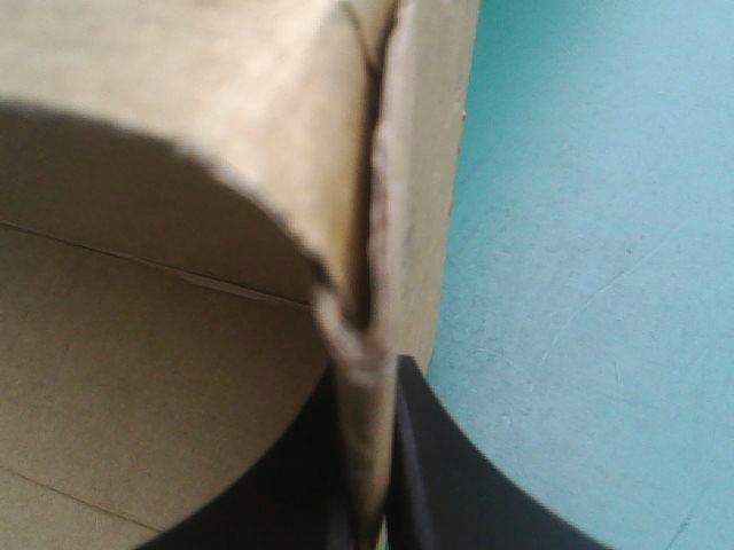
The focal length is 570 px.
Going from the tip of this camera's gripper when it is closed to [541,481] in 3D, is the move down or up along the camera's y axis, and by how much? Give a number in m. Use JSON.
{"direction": "down", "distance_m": 0.052}

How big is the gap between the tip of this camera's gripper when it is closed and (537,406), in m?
0.117

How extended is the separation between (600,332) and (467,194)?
0.082m

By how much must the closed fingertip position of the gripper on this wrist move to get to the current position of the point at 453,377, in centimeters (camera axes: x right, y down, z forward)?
(3.3, 1.9, 10.1)

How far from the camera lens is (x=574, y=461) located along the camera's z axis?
0.207 m

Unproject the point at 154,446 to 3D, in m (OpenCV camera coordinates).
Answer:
(-0.077, 0.072, 0.208)

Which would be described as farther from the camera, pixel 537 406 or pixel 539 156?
pixel 539 156

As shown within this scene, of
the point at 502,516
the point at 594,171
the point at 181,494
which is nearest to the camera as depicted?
the point at 502,516

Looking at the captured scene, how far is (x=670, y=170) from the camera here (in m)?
0.256

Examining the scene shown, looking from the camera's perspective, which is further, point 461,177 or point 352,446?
point 461,177

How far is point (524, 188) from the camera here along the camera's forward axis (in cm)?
25.9

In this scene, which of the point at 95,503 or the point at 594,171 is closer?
the point at 95,503

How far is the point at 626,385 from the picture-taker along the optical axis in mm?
217

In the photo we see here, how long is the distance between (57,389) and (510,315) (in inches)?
7.03

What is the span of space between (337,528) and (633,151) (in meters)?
0.247

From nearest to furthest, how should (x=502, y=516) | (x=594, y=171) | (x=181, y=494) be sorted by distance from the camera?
(x=502, y=516) → (x=181, y=494) → (x=594, y=171)

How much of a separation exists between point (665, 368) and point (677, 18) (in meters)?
0.187

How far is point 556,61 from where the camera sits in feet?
0.949

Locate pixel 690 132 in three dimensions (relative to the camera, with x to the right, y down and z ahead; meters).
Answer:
(0.150, -0.054, 0.264)

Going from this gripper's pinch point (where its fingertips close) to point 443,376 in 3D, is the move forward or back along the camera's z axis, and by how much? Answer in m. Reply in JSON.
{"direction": "forward", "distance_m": 0.102}

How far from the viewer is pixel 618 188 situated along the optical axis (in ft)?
0.834

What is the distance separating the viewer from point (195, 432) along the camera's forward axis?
207 millimetres

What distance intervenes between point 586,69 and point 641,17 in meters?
0.046

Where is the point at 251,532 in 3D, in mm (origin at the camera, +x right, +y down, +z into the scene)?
(-12, 30, 61)

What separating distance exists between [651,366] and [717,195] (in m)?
0.086

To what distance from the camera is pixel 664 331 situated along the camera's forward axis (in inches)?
8.86

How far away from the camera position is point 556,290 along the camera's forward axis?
0.236 meters
